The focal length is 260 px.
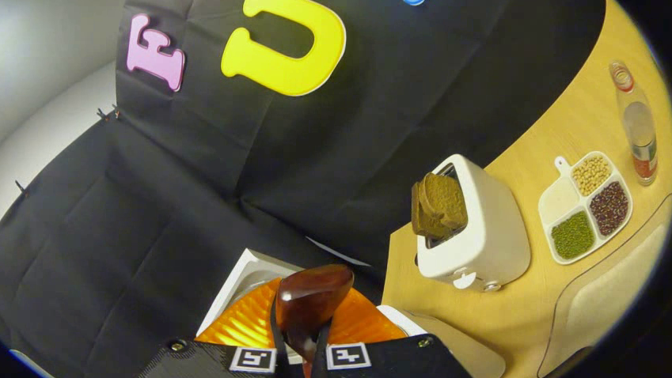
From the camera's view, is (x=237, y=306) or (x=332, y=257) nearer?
(x=237, y=306)

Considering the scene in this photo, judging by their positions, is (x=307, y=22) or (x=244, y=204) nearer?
(x=307, y=22)

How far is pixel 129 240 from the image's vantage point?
768mm

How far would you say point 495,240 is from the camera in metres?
0.28

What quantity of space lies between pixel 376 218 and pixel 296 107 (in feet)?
1.53

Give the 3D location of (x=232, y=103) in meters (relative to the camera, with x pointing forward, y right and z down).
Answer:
(0.669, -0.303, -0.288)

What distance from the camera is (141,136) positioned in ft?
2.73

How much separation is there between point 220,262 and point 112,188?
619 mm

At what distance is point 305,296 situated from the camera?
3.42 inches

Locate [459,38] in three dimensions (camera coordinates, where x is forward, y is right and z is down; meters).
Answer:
(0.409, 0.285, -0.353)

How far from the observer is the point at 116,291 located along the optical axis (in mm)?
650

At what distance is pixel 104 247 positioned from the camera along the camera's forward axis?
2.265 ft

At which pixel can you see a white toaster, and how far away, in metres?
(486,236), 0.277 metres

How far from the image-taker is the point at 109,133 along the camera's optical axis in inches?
33.35

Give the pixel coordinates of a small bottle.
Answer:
(636, 125)

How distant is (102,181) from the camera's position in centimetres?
77.8

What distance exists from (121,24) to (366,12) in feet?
3.03

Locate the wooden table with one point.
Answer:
(541, 125)

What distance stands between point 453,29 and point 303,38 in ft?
1.15

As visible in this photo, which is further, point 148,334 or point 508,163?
point 148,334
